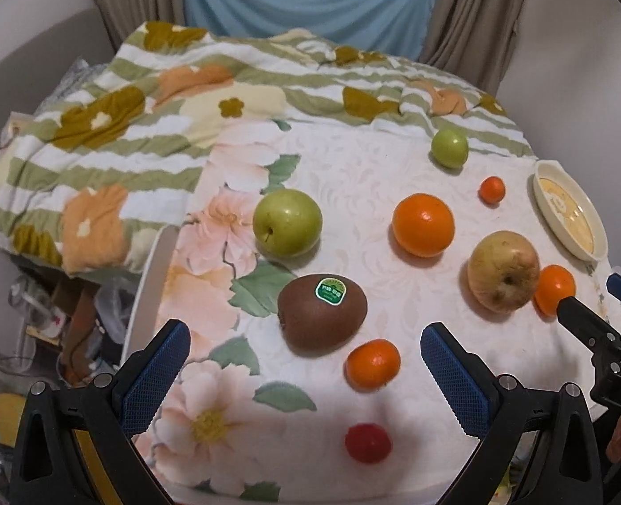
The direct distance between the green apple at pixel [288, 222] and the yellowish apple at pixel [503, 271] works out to 18 cm.
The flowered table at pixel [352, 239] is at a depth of 24 cm.
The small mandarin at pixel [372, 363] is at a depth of 16 cm.
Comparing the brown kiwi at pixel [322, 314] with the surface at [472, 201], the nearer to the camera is the brown kiwi at pixel [322, 314].
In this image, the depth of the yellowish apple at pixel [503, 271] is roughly 18 cm.
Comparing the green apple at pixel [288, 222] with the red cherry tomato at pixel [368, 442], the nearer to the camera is the red cherry tomato.
